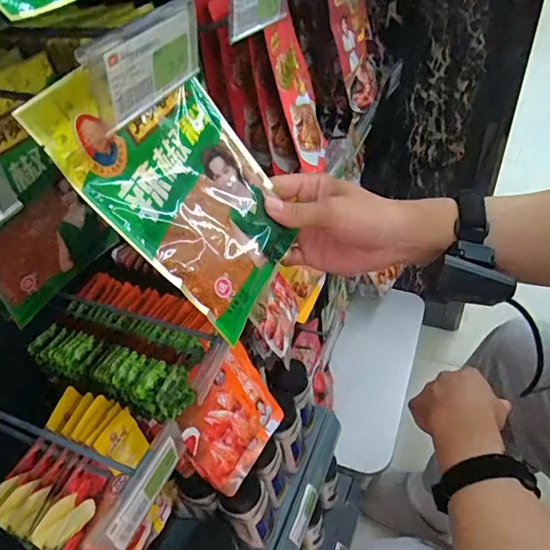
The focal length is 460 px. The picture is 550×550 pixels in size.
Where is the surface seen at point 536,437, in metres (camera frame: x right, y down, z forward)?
(0.335, 0.208, 0.580)

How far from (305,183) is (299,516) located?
49.9 centimetres

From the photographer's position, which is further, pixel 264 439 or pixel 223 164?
pixel 264 439

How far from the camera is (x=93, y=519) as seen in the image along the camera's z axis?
402 millimetres

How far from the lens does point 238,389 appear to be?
0.51 metres

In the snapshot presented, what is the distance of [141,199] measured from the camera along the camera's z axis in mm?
301

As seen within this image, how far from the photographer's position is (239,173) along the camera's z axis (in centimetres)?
37.0

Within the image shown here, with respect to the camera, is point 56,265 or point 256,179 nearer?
point 256,179

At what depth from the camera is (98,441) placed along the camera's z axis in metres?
0.41

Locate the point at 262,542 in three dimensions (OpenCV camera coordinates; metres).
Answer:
(-0.017, 0.361, 0.610)

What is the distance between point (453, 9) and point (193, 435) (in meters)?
0.86

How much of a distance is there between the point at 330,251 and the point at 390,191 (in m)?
0.79

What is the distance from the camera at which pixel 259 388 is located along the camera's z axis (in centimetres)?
54.0

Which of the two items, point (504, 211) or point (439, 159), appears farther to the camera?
point (439, 159)

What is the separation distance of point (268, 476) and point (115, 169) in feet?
1.50

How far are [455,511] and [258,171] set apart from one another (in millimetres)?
314

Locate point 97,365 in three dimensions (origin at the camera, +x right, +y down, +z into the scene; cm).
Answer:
(-17.6, 9.0, 45.5)

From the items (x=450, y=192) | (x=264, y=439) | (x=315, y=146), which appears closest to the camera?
(x=264, y=439)

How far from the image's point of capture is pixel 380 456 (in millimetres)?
923

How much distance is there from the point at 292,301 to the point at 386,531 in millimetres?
619

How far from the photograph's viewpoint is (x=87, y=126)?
0.906 ft

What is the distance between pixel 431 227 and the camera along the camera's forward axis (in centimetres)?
39.1

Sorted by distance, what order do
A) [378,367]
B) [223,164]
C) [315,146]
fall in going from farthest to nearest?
[378,367] → [315,146] → [223,164]
